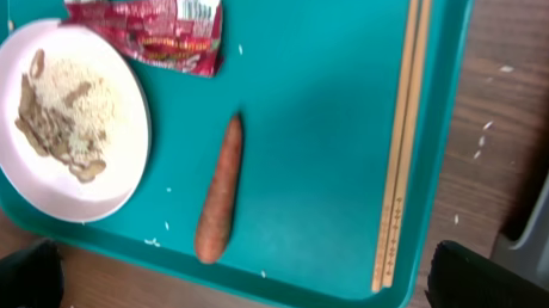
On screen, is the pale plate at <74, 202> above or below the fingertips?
In the picture, the pale plate at <74, 202> is above the fingertips.
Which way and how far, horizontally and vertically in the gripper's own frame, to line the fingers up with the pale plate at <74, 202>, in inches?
You'd move 6.7in left and 6.4in down.
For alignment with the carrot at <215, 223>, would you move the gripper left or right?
That's left.
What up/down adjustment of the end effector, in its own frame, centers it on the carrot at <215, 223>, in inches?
You'd move 5.4in down.
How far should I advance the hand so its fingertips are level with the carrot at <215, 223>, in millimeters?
179mm forward.
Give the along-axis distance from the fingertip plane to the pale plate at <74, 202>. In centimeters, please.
I'd say 23.9cm.
